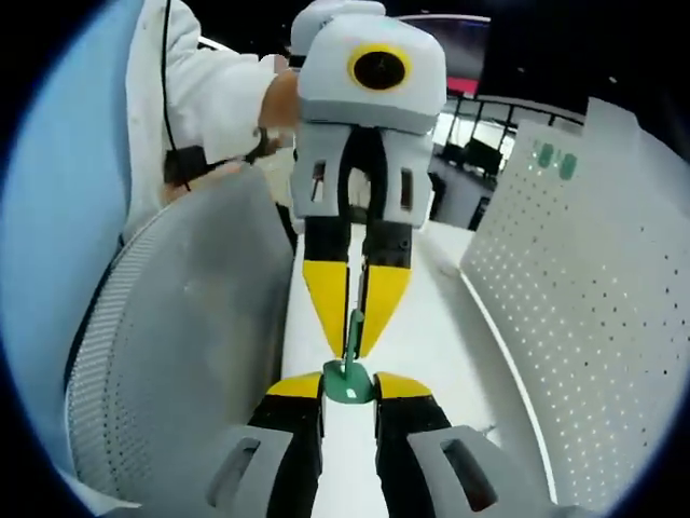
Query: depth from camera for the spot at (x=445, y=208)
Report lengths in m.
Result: 2.432 m
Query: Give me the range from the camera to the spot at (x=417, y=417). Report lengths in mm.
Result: 65 mm
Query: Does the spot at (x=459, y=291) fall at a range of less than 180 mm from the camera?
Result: No
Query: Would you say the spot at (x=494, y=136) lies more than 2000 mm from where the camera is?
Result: Yes
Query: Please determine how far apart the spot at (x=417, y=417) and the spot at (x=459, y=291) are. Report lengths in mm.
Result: 411 mm
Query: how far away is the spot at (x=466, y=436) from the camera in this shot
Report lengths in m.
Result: 0.048 m
